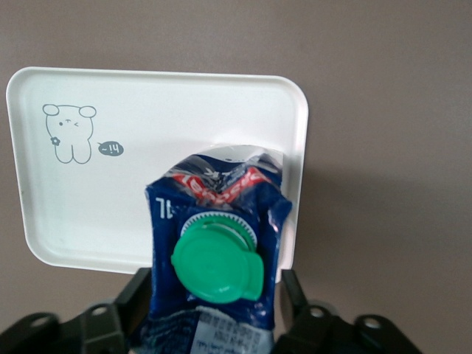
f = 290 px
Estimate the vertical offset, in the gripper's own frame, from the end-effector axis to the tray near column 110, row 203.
1.3 cm up.
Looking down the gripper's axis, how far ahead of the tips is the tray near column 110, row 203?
16.3 cm.
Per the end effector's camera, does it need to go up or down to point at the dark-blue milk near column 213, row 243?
Up.
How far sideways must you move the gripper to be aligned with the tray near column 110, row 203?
13.2 cm to the left.
